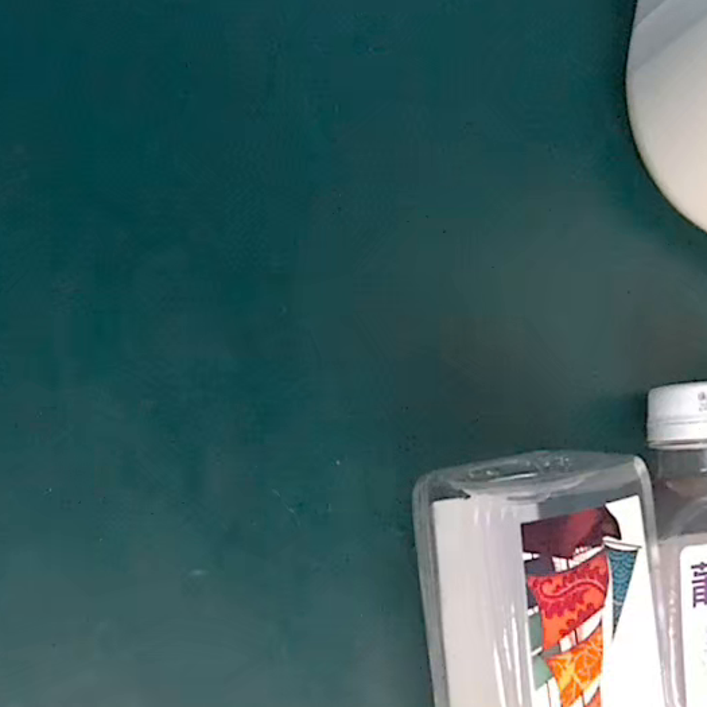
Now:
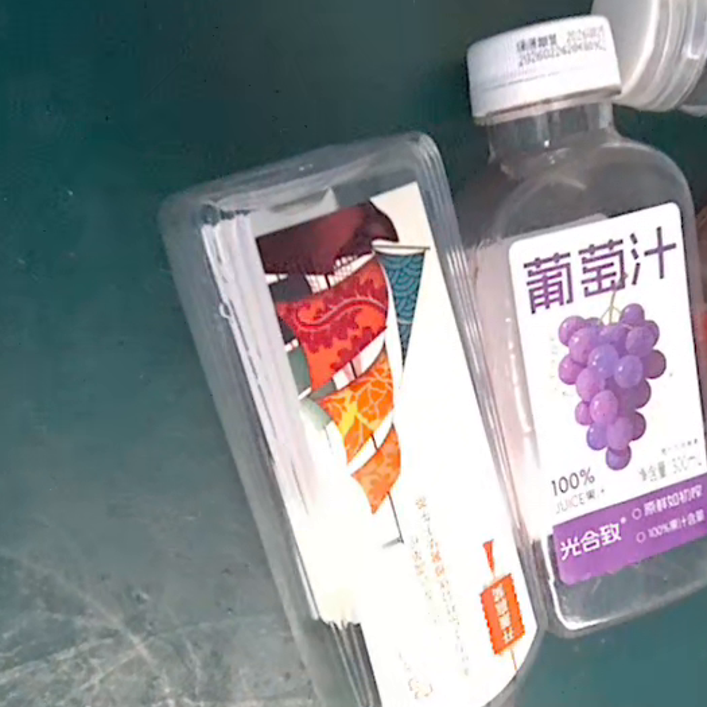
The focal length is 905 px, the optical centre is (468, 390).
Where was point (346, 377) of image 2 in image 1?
[570, 642]
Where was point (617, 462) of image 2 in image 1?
out of view
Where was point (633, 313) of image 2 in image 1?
out of view
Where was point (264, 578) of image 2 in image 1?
out of view
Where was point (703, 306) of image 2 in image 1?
out of view
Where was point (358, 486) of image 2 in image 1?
out of view
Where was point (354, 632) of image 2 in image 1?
out of view
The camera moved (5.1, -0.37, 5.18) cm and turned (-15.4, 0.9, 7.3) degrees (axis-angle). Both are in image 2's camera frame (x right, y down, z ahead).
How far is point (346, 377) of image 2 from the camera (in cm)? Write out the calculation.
In image 1: (570, 642)
Lens distortion: small, but non-square pixels can throw off triangulation
Estimated depth ~ 19.0 cm
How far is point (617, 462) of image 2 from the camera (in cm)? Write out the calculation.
In image 1: out of view, so can't triangulate
Estimated depth ~ 25.7 cm
